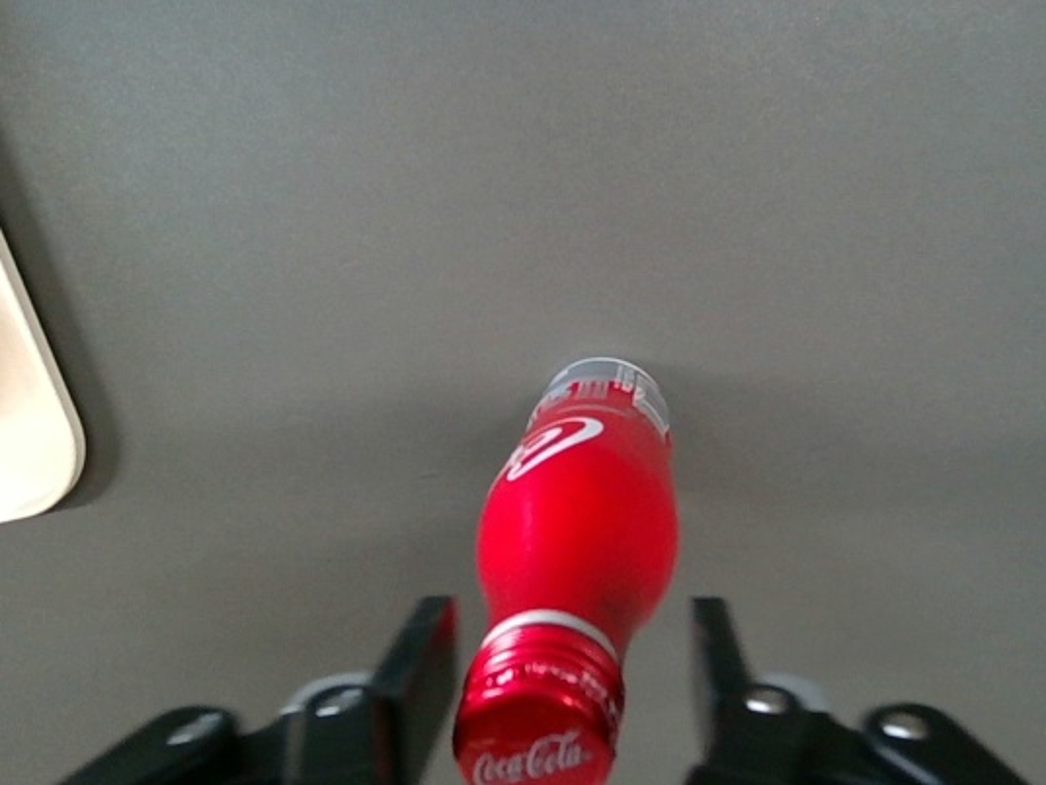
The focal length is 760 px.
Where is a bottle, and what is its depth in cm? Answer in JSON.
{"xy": [576, 545], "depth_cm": 14.4}
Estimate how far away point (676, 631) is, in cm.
30.6
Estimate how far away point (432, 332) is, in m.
0.28
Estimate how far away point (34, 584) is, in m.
0.31
